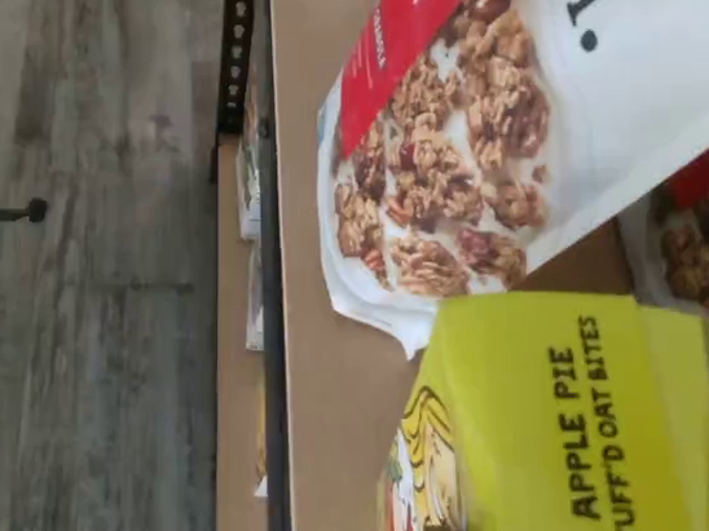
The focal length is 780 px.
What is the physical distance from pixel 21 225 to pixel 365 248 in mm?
926

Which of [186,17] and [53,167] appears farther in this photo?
[186,17]

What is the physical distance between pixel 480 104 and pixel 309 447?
134 mm

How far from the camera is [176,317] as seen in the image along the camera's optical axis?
3.444ft

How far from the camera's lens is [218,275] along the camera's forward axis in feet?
3.328

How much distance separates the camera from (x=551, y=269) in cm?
32.3

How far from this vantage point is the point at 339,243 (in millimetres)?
279

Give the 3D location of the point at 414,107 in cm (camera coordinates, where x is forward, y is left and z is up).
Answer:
(23.0, -1.8, 4.7)

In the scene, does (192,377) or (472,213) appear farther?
(192,377)

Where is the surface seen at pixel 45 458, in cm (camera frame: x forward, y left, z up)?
(93.6, 36.5, -22.8)

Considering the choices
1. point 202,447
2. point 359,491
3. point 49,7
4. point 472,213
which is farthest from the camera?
point 49,7

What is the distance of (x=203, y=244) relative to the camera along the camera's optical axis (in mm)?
1109

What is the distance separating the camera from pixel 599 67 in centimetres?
17.2

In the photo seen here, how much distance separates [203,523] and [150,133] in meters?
0.576

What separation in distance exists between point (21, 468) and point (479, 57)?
88.7 centimetres

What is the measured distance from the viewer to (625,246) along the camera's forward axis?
33.1cm

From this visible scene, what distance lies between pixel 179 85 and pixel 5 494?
2.118 ft

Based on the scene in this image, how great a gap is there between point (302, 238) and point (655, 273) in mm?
142

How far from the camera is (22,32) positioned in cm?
122.6

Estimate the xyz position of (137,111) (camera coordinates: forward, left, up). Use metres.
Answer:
(1.195, 0.329, 0.234)

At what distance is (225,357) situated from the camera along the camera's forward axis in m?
0.966

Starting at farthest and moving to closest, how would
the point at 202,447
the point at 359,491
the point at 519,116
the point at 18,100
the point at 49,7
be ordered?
1. the point at 49,7
2. the point at 18,100
3. the point at 202,447
4. the point at 359,491
5. the point at 519,116

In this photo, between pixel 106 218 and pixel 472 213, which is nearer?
pixel 472 213
